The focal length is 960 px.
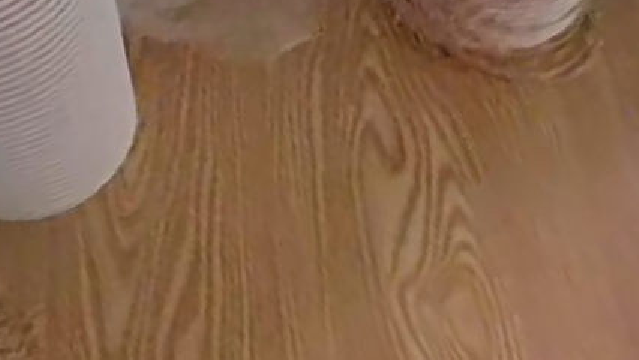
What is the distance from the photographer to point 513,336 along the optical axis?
65.6 cm

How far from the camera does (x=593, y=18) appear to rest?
76.8 cm

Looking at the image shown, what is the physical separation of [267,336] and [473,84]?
255 mm

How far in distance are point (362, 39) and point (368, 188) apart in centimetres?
12.5

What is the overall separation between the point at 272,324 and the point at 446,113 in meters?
0.210

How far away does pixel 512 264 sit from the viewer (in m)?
0.679

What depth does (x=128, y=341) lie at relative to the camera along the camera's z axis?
24.55 inches

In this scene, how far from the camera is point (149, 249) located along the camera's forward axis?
65.7 cm

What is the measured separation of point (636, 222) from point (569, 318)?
0.299ft

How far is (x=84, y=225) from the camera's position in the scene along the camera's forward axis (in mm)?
660

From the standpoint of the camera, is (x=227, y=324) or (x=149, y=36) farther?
(x=149, y=36)

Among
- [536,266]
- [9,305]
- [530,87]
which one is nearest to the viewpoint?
[9,305]

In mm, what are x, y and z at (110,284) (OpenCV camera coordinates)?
(-141, 71, 642)

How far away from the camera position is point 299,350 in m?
0.632

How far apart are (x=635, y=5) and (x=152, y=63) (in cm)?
37.9

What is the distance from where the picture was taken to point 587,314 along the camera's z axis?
0.674 metres

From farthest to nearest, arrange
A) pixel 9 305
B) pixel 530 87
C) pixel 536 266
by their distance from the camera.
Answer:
pixel 530 87
pixel 536 266
pixel 9 305

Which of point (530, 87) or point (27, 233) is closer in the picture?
point (27, 233)

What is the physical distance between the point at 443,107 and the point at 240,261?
0.196m

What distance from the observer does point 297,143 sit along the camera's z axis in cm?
70.1

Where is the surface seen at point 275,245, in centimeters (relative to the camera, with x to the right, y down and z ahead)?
(-3.1, 4.5, 66.3)

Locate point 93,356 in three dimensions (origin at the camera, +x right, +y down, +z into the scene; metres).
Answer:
(-0.145, 0.113, 0.614)

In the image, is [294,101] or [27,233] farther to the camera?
[294,101]
